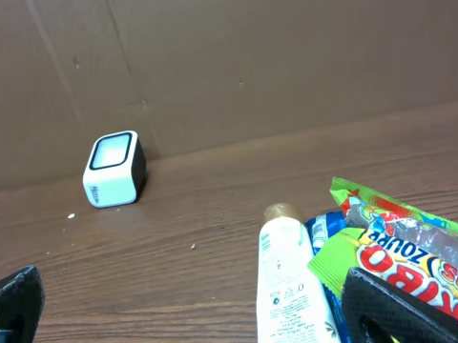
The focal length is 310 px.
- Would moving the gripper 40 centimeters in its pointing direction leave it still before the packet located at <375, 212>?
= no
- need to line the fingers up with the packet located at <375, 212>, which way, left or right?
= right
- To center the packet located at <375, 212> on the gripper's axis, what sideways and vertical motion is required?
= 15.9 centimeters to the right / 7.4 centimeters down
